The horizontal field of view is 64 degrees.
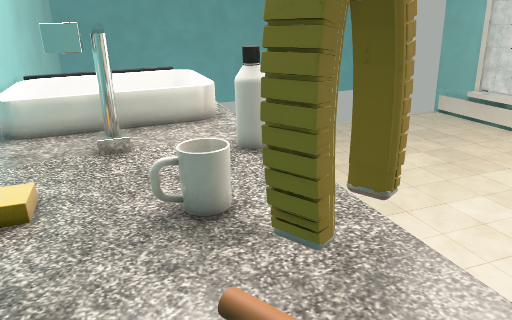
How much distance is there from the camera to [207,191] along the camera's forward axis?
50.4cm

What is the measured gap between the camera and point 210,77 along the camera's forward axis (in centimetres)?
586.9

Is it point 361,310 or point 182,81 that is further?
point 182,81

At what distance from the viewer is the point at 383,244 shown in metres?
0.44

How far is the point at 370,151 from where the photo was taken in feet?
0.81

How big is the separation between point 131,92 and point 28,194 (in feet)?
1.48

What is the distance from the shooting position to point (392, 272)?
1.294ft

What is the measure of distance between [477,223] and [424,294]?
2.29 metres

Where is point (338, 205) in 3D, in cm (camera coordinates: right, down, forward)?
(10.9, 6.0, 53.8)

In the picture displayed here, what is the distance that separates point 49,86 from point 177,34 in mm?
4604

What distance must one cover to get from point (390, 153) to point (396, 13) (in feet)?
0.26

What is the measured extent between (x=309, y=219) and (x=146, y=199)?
0.42 m

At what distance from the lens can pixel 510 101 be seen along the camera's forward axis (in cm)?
399.9

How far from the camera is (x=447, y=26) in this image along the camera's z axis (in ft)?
15.44

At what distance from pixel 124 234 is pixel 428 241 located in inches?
80.09

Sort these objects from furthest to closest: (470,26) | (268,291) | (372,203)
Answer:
(470,26), (372,203), (268,291)

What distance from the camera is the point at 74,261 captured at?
0.43 metres

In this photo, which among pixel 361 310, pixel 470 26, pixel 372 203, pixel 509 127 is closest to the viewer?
pixel 361 310

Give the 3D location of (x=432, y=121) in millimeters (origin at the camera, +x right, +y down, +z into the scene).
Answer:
(1992, -434, 4599)

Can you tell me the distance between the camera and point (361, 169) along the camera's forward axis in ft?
0.83

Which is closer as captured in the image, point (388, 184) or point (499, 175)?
point (388, 184)

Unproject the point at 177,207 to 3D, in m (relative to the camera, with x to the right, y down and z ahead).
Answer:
(-0.105, 0.064, 0.547)

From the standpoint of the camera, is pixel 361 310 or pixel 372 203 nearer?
pixel 361 310
